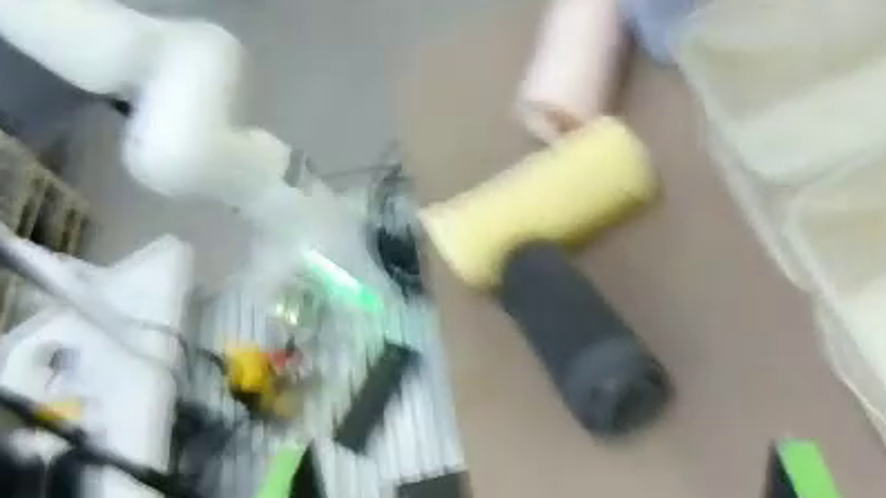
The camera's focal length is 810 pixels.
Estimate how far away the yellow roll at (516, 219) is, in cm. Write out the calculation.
Actual size ≈ 22.1 cm
Edge pixels: (443, 258), (646, 150)
Apparent size = √((646 − 443)² + (258 − 150)²) = 230 px
Depth = focal length × actual size ÷ apparent size = 810 × 22.1 ÷ 230 = 77.8 cm
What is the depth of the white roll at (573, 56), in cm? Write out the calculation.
Actual size ≈ 9.5 cm
Edge pixels: (539, 45), (620, 72)
Apparent size = √((620 − 539)² + (72 − 45)²) = 85 px
Depth = focal length × actual size ÷ apparent size = 810 × 9.5 ÷ 85 = 90.5 cm
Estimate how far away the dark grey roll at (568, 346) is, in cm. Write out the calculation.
Actual size ≈ 7.3 cm
Edge pixels: (545, 367), (612, 309)
Apparent size = √((612 − 545)² + (367 − 309)²) = 89 px
Depth = focal length × actual size ÷ apparent size = 810 × 7.3 ÷ 89 = 66.4 cm
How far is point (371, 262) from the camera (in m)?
1.121
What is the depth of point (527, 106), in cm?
85.6
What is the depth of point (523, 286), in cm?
71.5
